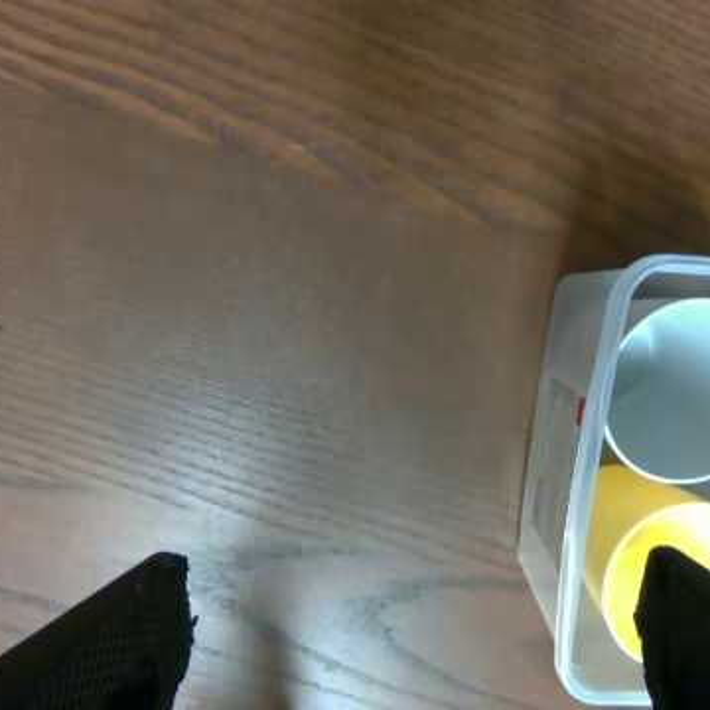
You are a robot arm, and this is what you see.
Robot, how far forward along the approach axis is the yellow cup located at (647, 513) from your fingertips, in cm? Estimated 14.0cm.
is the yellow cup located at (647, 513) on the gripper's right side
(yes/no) yes
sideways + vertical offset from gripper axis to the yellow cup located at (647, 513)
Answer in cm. Move 10.3cm to the right and 10.5cm down.
